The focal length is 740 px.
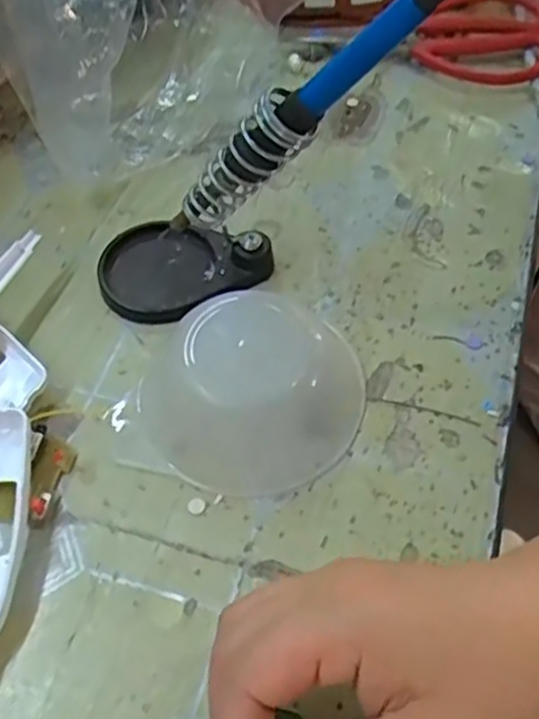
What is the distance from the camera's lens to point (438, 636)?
0.214 meters

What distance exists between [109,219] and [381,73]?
0.725ft

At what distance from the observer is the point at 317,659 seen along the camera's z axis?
214 millimetres

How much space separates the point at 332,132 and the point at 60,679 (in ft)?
1.156

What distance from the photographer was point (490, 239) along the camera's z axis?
416mm

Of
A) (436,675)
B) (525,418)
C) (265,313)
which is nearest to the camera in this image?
(436,675)

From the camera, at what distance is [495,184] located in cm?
44.2

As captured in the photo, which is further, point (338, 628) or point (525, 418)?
point (525, 418)

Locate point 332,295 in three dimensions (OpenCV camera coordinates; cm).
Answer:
(3.4, -3.5, 40.0)

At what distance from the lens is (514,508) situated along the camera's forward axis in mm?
1026

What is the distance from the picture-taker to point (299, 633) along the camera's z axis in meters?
0.218

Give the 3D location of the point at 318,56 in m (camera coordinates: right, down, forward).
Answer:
(0.036, -0.222, 0.535)

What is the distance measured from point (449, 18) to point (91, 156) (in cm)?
28.4

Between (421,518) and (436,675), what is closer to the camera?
(436,675)

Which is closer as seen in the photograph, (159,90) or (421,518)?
(421,518)

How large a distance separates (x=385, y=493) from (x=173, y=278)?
0.556 ft

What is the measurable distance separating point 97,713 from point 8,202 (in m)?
0.298

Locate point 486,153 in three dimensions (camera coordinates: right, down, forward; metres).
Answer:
(0.136, -0.129, 0.457)

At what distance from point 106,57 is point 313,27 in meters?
0.221

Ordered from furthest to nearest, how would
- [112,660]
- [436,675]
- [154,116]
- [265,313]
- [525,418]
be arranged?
[525,418] > [154,116] > [265,313] > [112,660] > [436,675]

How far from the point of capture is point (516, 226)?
42.5 cm

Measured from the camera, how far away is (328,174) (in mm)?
453

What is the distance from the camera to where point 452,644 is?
21.3 cm
